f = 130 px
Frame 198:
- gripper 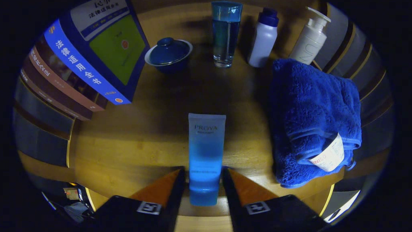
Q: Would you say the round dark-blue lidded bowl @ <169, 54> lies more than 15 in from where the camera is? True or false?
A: false
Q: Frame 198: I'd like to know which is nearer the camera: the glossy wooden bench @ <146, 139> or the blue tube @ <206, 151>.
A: blue tube
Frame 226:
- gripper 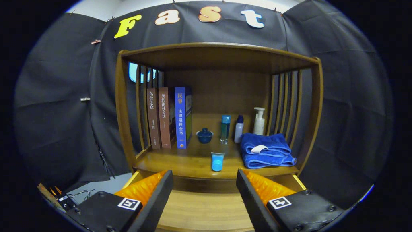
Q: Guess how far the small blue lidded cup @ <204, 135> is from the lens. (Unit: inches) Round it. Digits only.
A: 22
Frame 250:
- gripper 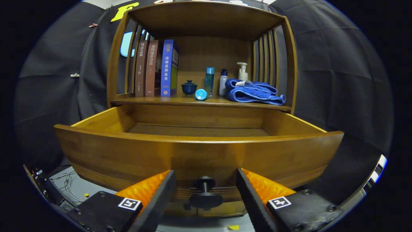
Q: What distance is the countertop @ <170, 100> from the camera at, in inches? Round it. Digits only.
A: 13
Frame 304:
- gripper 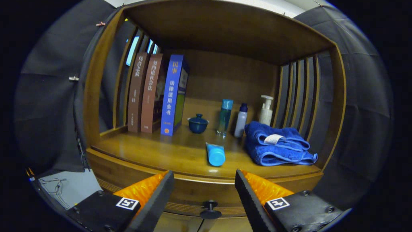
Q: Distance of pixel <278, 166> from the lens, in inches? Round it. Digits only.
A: 9
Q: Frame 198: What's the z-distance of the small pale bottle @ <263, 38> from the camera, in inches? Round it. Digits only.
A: 6
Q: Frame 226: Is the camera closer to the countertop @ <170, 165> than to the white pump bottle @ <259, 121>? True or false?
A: true
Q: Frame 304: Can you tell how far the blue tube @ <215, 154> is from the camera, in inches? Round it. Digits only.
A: 9
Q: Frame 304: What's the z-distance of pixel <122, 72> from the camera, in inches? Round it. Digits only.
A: 11
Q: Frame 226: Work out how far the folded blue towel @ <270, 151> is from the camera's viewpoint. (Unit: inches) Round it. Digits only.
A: 14
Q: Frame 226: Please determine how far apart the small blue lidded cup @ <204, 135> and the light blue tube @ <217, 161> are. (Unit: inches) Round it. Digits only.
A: 8
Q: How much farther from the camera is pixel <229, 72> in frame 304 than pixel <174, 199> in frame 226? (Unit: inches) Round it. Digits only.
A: 7
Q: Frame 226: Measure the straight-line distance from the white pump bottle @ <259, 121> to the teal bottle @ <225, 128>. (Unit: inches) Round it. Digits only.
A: 6
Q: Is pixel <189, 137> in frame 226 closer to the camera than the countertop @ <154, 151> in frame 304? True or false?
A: false
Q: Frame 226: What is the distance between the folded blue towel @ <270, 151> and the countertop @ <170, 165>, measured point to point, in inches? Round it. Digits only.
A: 13
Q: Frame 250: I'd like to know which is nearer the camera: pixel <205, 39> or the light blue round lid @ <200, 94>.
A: light blue round lid @ <200, 94>
